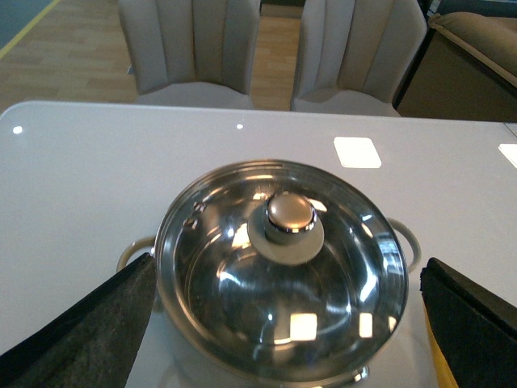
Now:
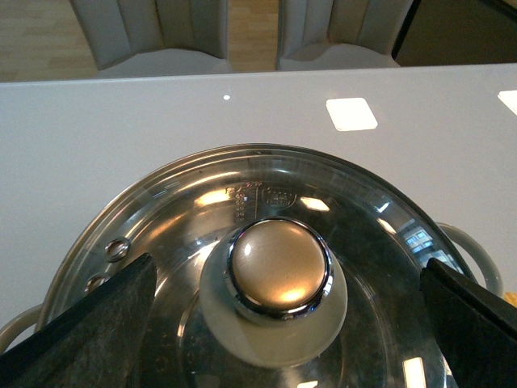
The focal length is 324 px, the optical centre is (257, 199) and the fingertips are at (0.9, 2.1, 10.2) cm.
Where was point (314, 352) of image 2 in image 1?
[304, 258]
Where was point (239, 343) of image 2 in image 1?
[267, 251]
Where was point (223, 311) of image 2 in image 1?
[259, 236]
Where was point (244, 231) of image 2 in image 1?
[272, 197]
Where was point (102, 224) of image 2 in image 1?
[187, 194]
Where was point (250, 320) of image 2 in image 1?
[273, 239]
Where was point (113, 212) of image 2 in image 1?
[192, 189]
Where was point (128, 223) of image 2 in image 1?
[202, 196]
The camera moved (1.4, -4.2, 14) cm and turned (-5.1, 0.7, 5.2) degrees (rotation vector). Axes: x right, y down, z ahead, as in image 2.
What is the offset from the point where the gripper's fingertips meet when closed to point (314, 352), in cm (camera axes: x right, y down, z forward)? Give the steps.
In image 1: (304, 258)
Lens distortion: small
Corrected for the turn = (304, 258) rotated by (5.1, -0.7, -5.2) degrees = (303, 224)
Disparity in y = 224 − 352 = -128 px
Pixels from centre = 224 − 199 = 25 px
Depth = (focal length × move down − pixels from centre × move ahead) / disparity = (324 × (-4.2) − 25 × 14) / (-128) = (-1360.8 − 350) / (-128) = -1710.8 / (-128) = 13.4 cm
Right of the camera = (x − centre x) × depth / focal length = (314 − 257) × 13.4 / 324 = 2.4 cm
Down from the camera = (y − centre y) × depth / focal length = (352 − 199) × 13.4 / 324 = 6.3 cm
From the fingertips = (right, down, depth) − fingertips = (2.4, 6.3, 13.4) − (0.9, 2.1, 10.2) = (1.5, 4.2, 3.2) cm
Between the fingers? no
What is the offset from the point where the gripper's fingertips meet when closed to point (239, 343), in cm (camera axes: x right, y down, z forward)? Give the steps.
In image 1: (267, 251)
Lens distortion: small
Corrected for the turn = (267, 251) rotated by (5.1, -0.7, -5.2) degrees = (266, 221)
Disparity in y = 221 − 343 = -122 px
Pixels from centre = 221 − 199 = 22 px
Depth = (focal length × move down − pixels from centre × move ahead) / disparity = (324 × (-4.2) − 22 × 14) / (-122) = (-1360.8 − 308) / (-122) = -1668.8 / (-122) = 13.7 cm
Right of the camera = (x − centre x) × depth / focal length = (239 − 257) × 13.7 / 324 = -0.8 cm
Down from the camera = (y − centre y) × depth / focal length = (343 − 199) × 13.7 / 324 = 6.1 cm
From the fingertips = (right, down, depth) − fingertips = (-0.8, 6.1, 13.7) − (0.9, 2.1, 10.2) = (-1.7, 4.0, 3.5) cm
Between the fingers? no
